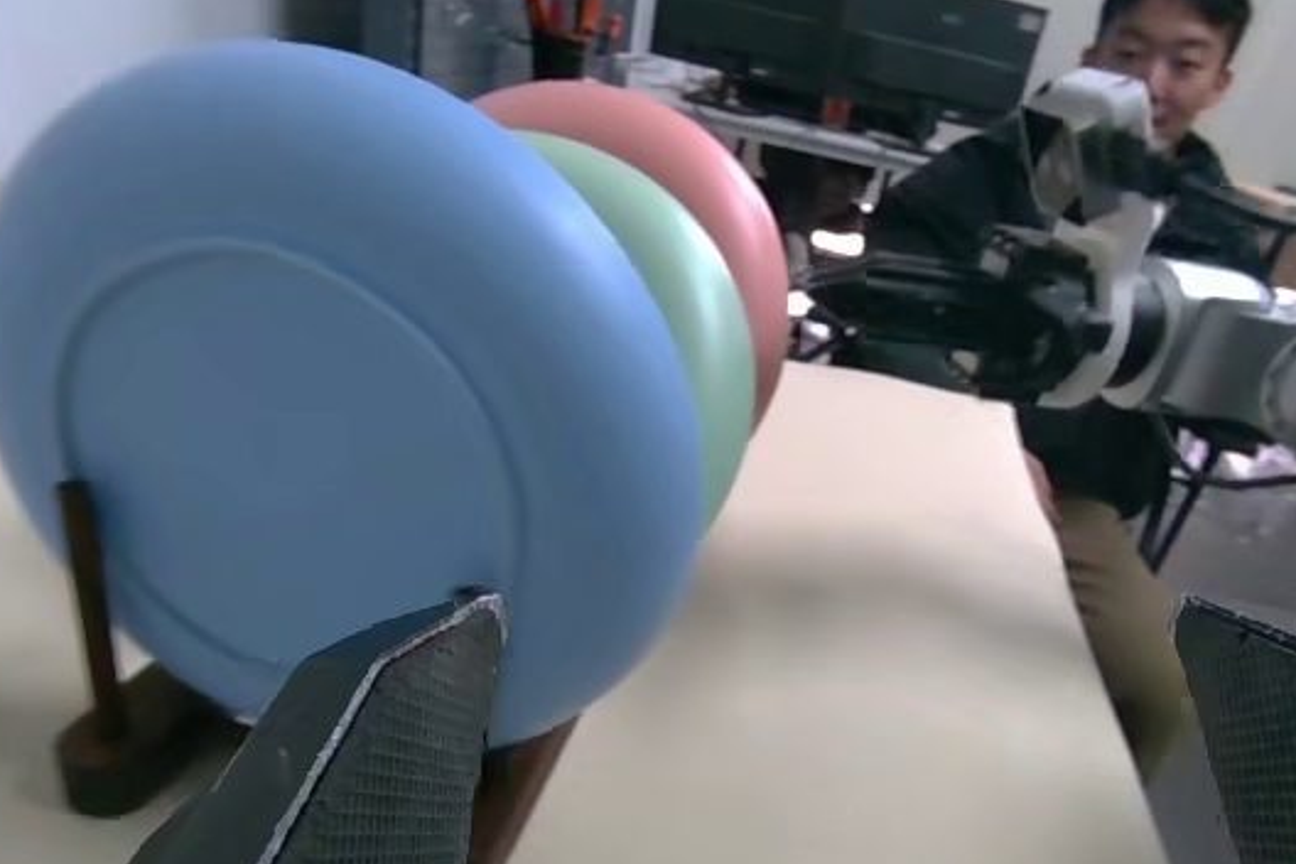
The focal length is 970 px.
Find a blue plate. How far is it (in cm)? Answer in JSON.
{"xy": [352, 369], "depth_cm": 20.8}
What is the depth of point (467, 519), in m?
0.22
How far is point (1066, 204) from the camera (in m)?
0.40
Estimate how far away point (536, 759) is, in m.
0.29
